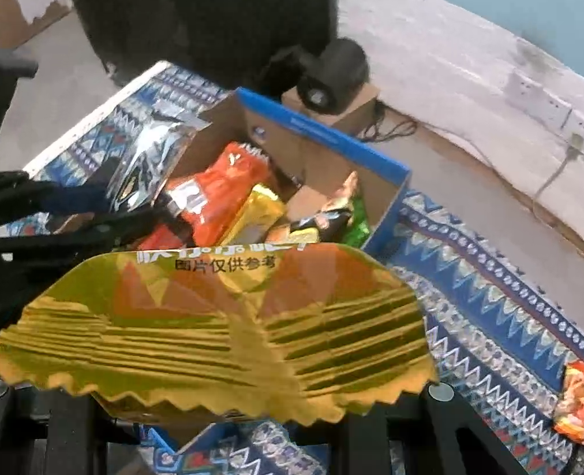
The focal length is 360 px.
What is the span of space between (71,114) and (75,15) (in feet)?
4.00

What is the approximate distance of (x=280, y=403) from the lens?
0.217ft

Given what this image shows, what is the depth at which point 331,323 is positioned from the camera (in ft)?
0.26

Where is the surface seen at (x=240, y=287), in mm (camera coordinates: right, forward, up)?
(-12, 83, -12)

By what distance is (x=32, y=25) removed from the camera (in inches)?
61.03

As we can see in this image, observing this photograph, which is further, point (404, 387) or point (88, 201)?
point (88, 201)

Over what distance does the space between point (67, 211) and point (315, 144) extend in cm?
26.1

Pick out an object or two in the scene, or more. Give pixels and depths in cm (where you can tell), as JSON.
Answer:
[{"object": "yellow-and-orange crinkled snack bag", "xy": [210, 327], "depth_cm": 7.6}, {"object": "silver pack", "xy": [153, 160], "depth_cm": 19.9}, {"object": "box", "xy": [326, 137], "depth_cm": 35.2}, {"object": "small orange snack pack", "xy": [580, 403]}]

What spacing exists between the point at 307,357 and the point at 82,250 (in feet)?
0.41

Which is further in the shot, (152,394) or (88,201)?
(88,201)

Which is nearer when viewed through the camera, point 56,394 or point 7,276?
point 56,394

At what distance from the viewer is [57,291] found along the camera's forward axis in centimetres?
7.7

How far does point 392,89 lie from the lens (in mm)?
930

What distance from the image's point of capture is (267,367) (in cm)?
7.1

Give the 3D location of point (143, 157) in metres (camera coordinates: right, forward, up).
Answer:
(-0.089, 0.199, 0.048)

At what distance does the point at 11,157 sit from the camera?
1.04 metres

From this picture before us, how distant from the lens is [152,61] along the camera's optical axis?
2.171 ft

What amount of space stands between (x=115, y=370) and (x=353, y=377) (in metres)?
0.05
